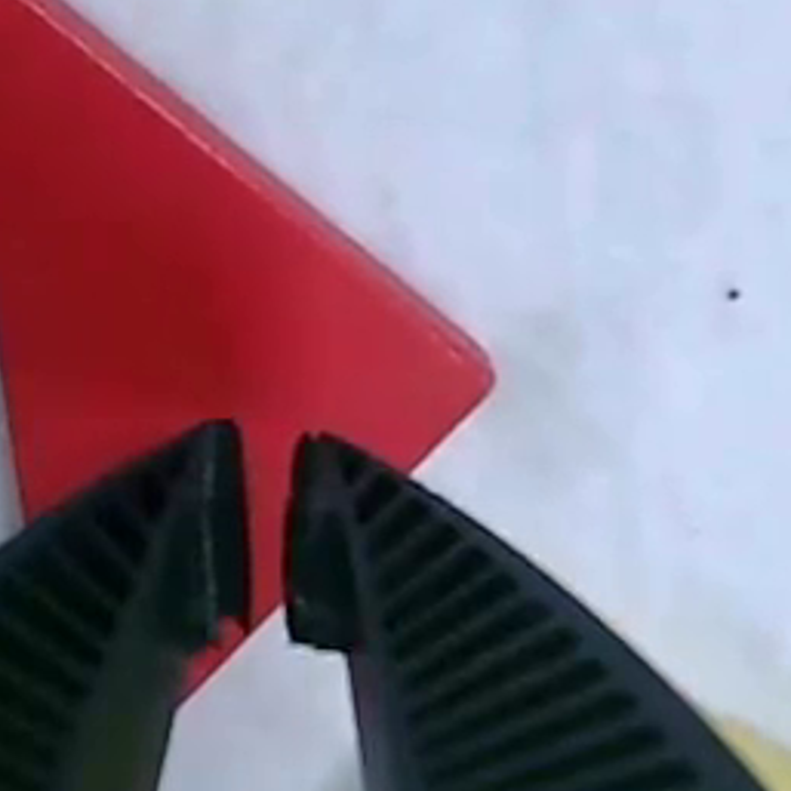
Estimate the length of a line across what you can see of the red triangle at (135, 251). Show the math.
Real size ≈ 3.5 cm
Edge pixels: (7, 406), (227, 141)
Size in pixels = √((227 − 7)² + (406 − 141)²) = 344 px
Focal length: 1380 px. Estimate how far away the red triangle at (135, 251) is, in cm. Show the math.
Depth = focal length × real size / size in pixels = 1380 × 3.5 / 344 = 14.0 cm
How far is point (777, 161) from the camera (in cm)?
13.8
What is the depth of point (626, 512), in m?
0.150
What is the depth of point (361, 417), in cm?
13.8
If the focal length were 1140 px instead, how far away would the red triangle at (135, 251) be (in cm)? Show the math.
Depth = focal length × real size / size in pixels = 1140 × 3.5 / 344 = 11.6 cm
